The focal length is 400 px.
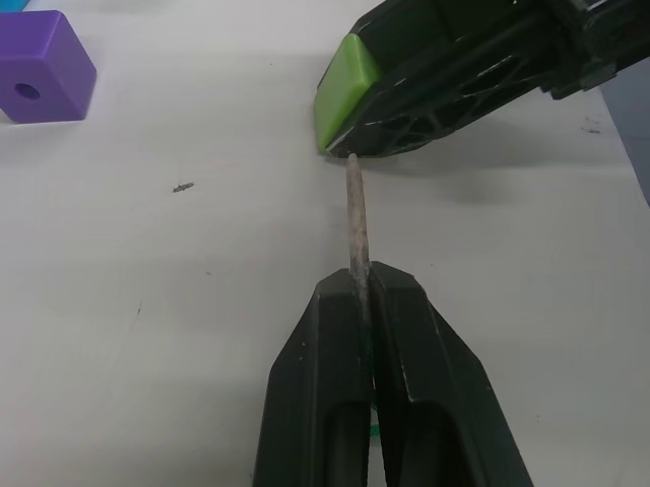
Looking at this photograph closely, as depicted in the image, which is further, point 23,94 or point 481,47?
point 23,94

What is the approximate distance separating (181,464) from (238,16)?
0.625 feet

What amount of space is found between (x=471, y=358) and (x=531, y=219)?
86 millimetres

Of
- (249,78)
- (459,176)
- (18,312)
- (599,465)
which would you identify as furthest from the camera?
(249,78)

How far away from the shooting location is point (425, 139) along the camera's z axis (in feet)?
0.433

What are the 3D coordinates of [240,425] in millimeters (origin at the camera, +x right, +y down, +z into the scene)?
(-22, 47, 102)

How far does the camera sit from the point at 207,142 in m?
0.152

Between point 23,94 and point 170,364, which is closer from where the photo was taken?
point 170,364

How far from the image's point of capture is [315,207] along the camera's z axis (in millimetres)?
136

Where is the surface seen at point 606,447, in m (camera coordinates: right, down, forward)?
(0.071, 0.052, 0.099)

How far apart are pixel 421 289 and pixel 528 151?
102 millimetres

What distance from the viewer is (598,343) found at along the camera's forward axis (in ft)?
0.369

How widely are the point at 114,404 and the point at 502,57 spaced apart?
0.139m

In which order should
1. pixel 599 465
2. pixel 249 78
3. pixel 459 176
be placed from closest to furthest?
pixel 599 465, pixel 459 176, pixel 249 78

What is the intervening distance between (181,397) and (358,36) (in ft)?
0.416

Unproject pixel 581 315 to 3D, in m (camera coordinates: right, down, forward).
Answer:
(0.076, 0.022, 0.117)

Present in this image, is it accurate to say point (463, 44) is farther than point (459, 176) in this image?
No

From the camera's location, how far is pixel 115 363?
111 millimetres

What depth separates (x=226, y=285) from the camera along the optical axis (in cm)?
12.2

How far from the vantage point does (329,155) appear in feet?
0.481

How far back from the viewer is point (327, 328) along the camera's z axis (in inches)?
2.74

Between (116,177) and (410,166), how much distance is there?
107 mm

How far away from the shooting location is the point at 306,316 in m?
0.079
